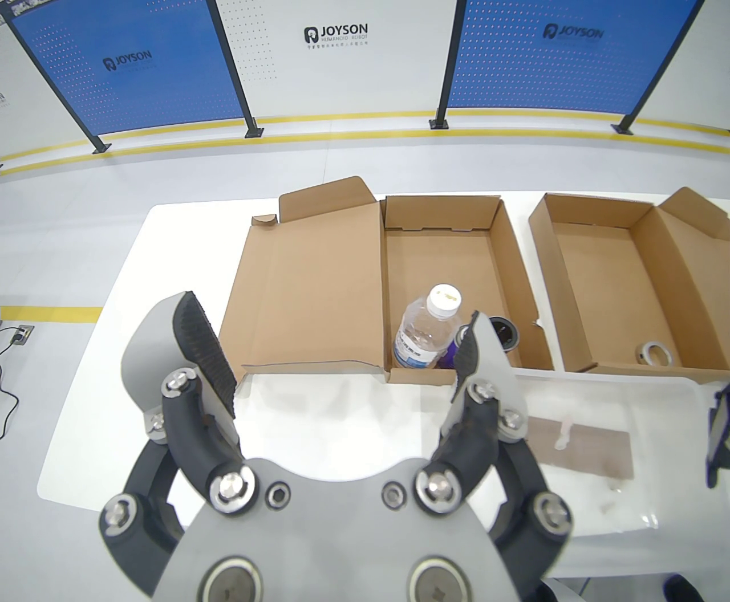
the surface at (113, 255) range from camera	165 cm
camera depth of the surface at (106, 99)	202 cm
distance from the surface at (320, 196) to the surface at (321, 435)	40 cm
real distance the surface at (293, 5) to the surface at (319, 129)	75 cm
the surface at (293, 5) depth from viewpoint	154 cm
